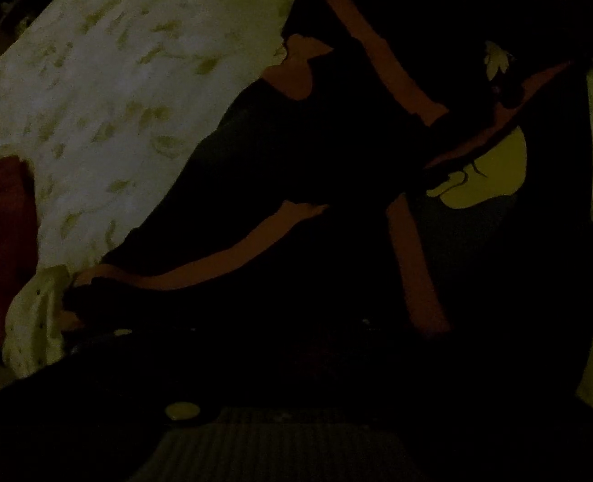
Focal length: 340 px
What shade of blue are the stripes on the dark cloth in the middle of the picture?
The stripes are not blue; they are a reddish orange.
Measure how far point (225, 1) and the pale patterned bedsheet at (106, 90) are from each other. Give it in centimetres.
approx 18.8 cm
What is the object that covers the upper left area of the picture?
A pale fabric with a leaf-like pattern
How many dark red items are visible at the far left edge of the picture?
There is one dark red item at the far left edge.
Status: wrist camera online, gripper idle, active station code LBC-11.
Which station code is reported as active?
The active station code is LBC-11.
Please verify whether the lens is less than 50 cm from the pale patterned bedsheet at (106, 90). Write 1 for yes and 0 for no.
1
